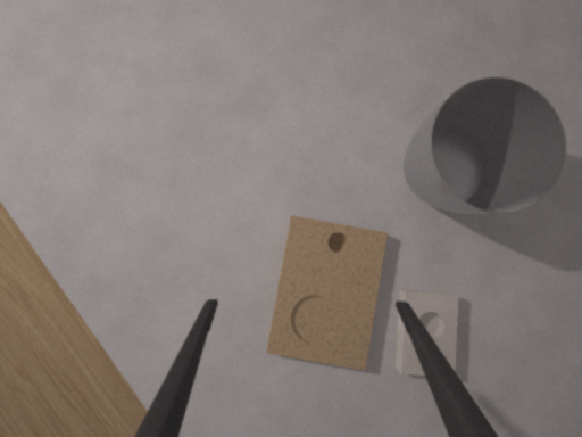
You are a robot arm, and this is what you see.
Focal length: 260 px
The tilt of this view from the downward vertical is 3 deg.
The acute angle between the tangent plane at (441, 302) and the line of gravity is 90 deg.
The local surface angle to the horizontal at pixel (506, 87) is 89 deg.
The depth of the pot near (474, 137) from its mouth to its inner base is 0.08 m.
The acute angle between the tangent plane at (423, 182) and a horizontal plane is 84 deg.
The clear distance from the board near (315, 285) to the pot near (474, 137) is 0.05 m.
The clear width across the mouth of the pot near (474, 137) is 0.12 m.
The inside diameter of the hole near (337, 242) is 0.02 m.
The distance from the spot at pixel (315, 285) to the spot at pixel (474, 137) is 0.25 m.
